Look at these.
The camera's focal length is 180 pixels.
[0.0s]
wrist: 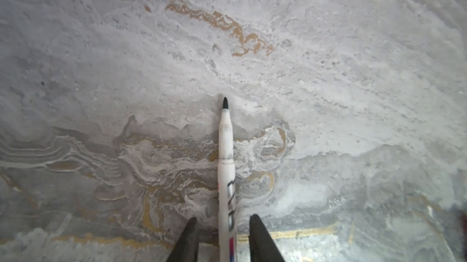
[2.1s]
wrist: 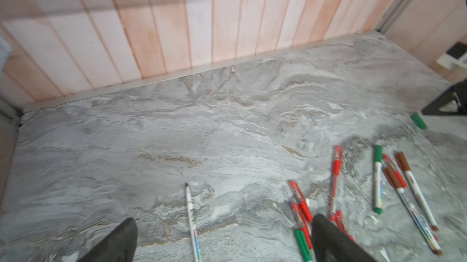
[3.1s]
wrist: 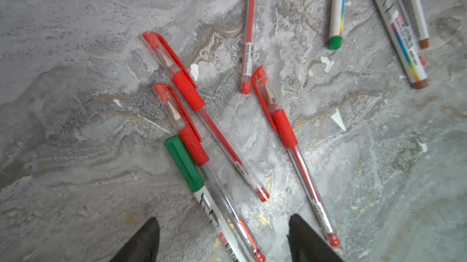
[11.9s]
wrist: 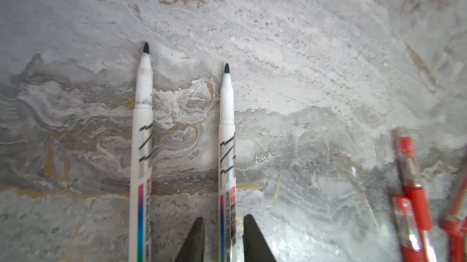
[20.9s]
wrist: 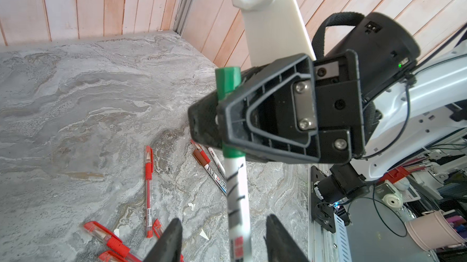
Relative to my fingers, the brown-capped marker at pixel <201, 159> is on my left.
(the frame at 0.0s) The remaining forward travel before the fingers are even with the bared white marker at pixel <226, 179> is 0.4 inches.
